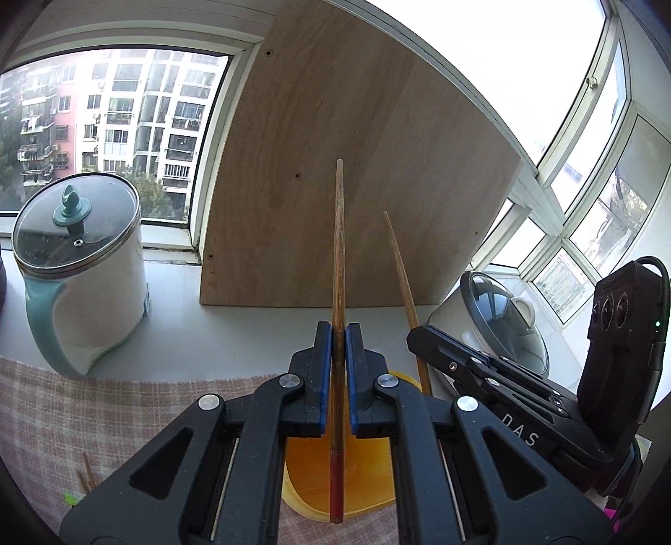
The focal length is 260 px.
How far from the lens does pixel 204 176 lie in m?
0.31

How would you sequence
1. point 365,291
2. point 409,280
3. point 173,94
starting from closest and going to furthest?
point 173,94 → point 365,291 → point 409,280

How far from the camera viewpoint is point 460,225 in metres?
0.46

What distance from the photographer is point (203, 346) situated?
28.7 centimetres

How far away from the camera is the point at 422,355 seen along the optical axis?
5.74 inches

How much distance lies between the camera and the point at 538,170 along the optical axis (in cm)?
63.5

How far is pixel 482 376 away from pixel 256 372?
272 millimetres

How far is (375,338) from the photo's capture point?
1.433 ft

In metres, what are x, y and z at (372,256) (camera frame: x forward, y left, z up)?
(0.407, -0.057, 0.013)

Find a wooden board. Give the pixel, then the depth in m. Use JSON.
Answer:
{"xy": [357, 168], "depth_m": 0.301}

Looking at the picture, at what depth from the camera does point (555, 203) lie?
2.484ft

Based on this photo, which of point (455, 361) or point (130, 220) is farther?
point (130, 220)

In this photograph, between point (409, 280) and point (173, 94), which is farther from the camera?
point (409, 280)

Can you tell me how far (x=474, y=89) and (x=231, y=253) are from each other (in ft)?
1.73

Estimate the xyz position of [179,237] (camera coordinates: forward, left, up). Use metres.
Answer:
(0.371, 0.260, 0.046)

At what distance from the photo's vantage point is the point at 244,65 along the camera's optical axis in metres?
0.22

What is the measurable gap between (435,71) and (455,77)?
0.488ft

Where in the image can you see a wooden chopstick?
(339,252)

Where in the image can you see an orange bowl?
(365,474)

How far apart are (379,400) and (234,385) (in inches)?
10.15
